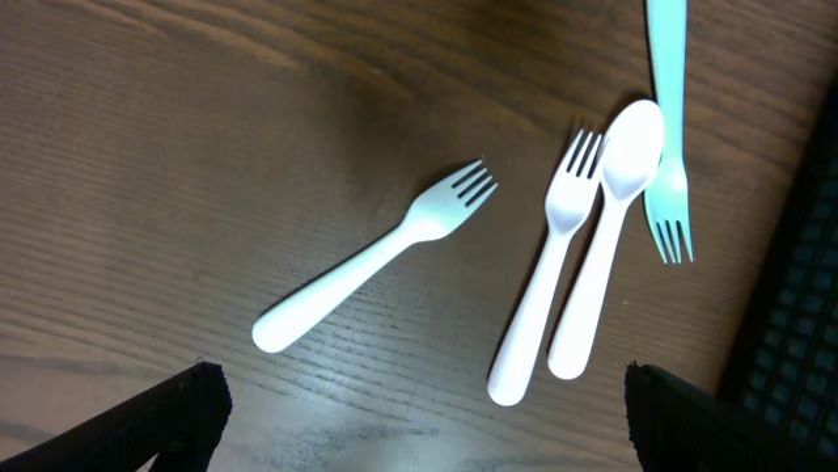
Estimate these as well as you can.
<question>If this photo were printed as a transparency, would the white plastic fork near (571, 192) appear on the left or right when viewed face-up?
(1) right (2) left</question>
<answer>1</answer>
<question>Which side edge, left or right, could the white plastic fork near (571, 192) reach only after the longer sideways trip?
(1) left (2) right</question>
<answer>1</answer>
